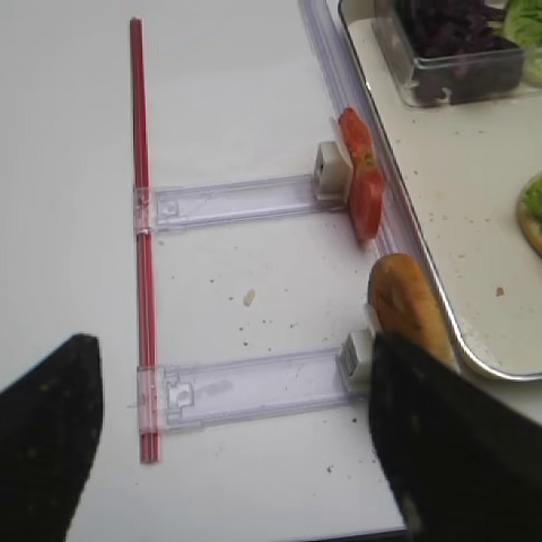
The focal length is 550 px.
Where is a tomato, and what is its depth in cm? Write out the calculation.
Location: (368, 185)
Opposite edges: (363, 241), (368, 170)
Apparent size = sqrt((368 - 363)**2 + (241 - 170)**2) = 71 px
True size ~ 4.6 cm
Depth = focal length * true size / apparent size = 550 * 4.6 / 71 = 35.6 cm
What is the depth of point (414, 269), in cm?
27.5
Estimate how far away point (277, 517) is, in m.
0.295
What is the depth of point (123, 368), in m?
0.342
